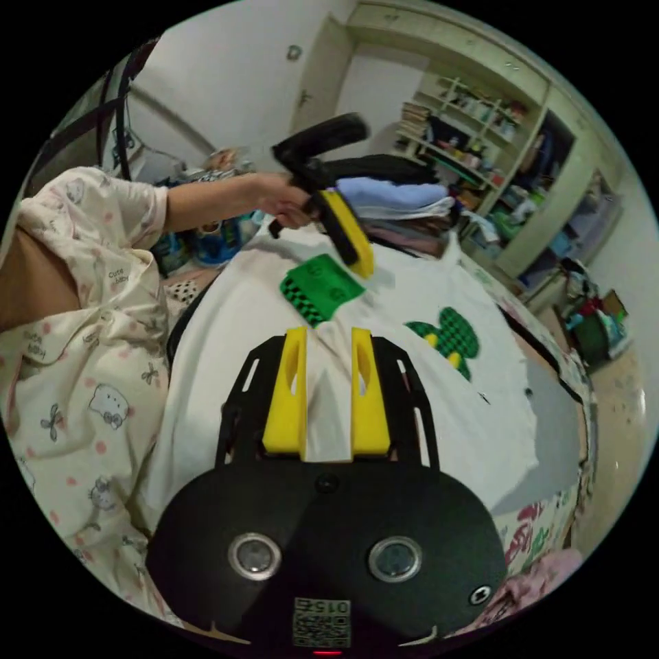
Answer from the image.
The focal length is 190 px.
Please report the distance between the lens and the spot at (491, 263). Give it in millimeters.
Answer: 2677 millimeters
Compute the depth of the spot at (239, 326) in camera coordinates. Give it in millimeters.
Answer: 346 millimeters
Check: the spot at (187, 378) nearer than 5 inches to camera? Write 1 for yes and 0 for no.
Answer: 0
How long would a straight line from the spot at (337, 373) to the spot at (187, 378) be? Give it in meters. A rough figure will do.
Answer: 0.26 meters
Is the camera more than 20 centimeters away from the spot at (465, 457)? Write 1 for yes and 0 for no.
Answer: 1
